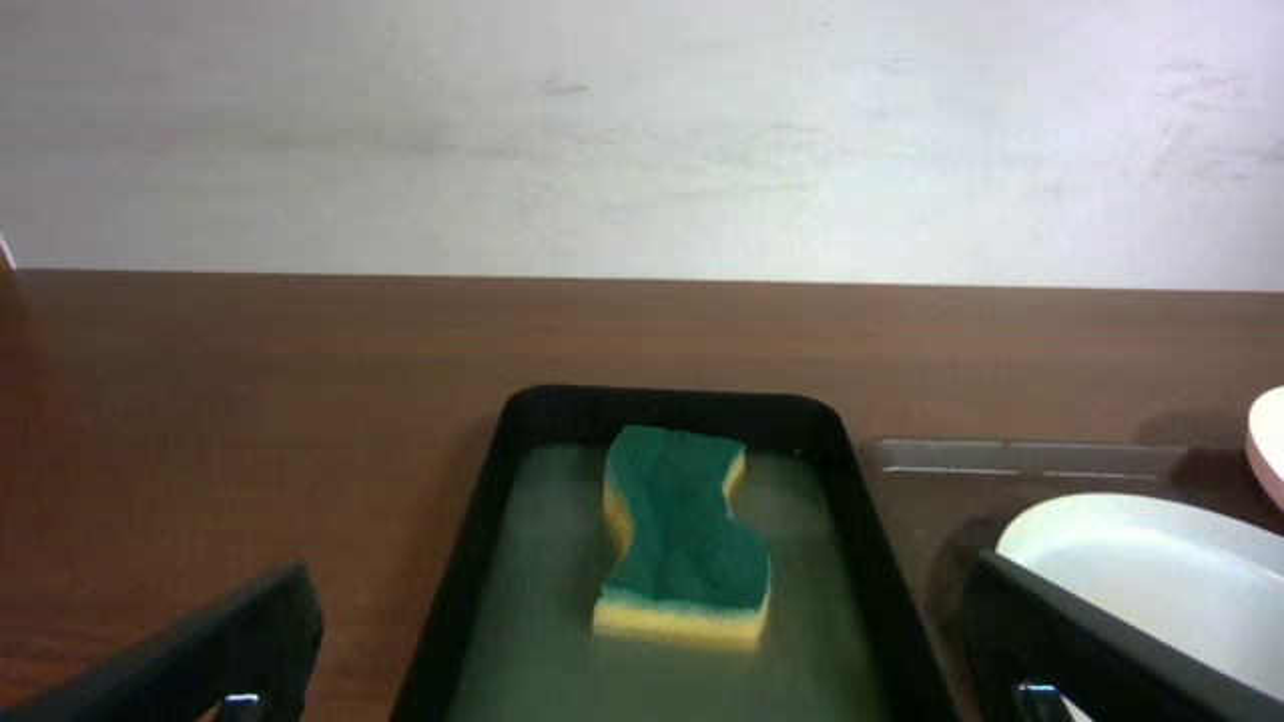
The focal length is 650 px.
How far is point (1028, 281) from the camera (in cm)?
64.8
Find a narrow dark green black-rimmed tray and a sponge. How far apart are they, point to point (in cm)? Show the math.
Narrow dark green black-rimmed tray: at (510, 662), depth: about 26.2 cm
Sponge: at (689, 582), depth: about 26.7 cm
Difference in the image plane: about 7.9 cm
Depth difference = 26.7 - 26.2 = 0.5 cm
Total distance = sqrt(difference in the image plane^2 + depth difference^2) = sqrt(7.9^2 + 0.5^2) = 7.9 cm
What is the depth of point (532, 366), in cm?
47.8
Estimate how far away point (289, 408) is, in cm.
42.0
